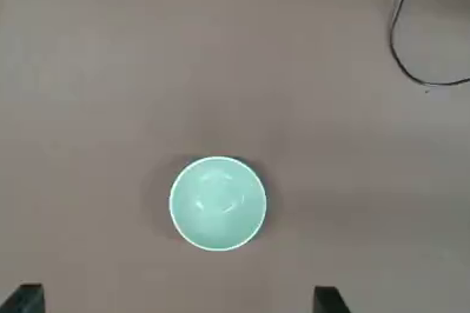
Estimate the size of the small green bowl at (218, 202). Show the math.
True size ~ 12.8 cm
Edges: (169, 204), (266, 204)
Size in pixels = 266 - 169 = 97 px
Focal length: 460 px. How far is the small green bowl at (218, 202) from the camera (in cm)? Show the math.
Depth = focal length * true size / size in pixels = 460 * 12.8 / 97 = 60.7 cm
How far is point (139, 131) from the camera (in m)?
0.619
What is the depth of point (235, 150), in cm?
61.9
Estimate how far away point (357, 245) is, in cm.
62.7
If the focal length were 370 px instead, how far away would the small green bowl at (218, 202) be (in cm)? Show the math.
Depth = focal length * true size / size in pixels = 370 * 12.8 / 97 = 48.8 cm
